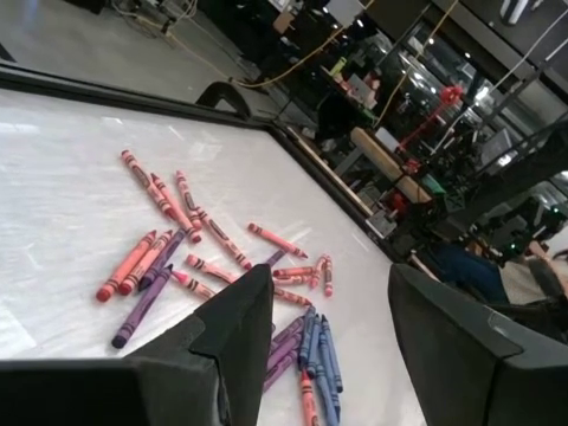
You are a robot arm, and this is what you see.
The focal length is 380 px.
Prompt: With the photo rotated by two full turns, is the blue crayon at pixel (324,392) to the right or left of the purple crayon at pixel (152,294)?
A. left
B. right
Response: B.

Prompt: Where should a text box go to avoid covering the purple crayon at pixel (152,294), left or right?
A. left
B. right
Response: B.

